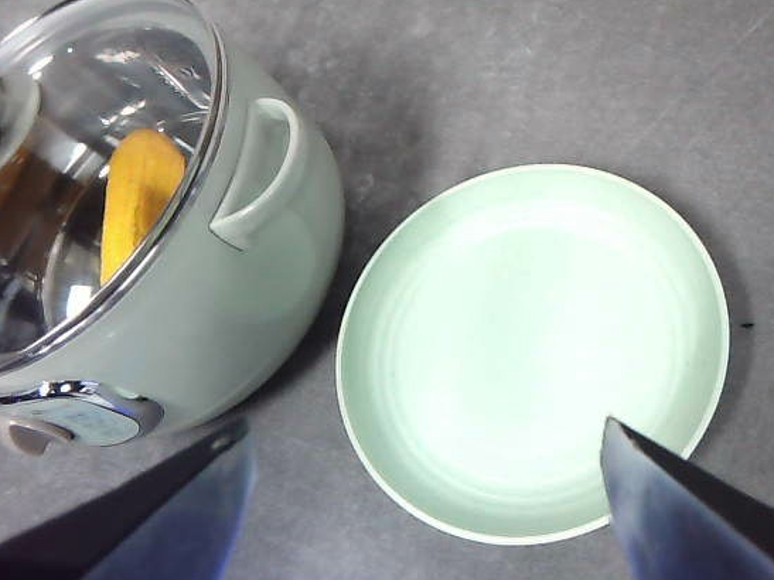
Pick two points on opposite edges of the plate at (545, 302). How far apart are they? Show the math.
Actual size: about 19.7 cm
Opposite edges: (375, 479), (685, 222)
Size in pixels = sqrt((685 - 375)^2 + (479 - 222)^2) = 403 px
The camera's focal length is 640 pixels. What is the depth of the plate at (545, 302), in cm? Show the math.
Distance = focal length * actual size / size in pixels = 640 * 19.7 / 403 = 31.3 cm
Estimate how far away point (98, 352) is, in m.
0.292
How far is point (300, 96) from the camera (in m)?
0.488
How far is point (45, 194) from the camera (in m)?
0.430
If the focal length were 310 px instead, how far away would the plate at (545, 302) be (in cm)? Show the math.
Distance = focal length * actual size / size in pixels = 310 * 19.7 / 403 = 15.2 cm
